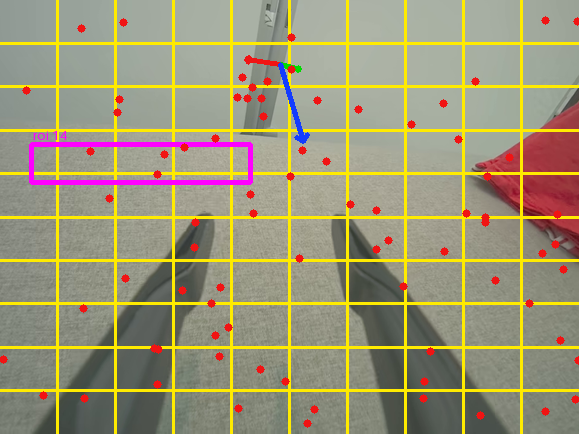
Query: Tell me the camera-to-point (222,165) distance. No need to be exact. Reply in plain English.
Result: Maybe 29 cm.
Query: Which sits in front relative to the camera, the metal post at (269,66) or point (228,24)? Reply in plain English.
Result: Point (228,24) sits closer.
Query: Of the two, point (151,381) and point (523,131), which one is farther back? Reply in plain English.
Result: Point (523,131).
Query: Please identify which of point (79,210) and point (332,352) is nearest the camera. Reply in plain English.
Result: The closer one is point (332,352).
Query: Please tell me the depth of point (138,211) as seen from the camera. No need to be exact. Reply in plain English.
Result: About 21 cm.
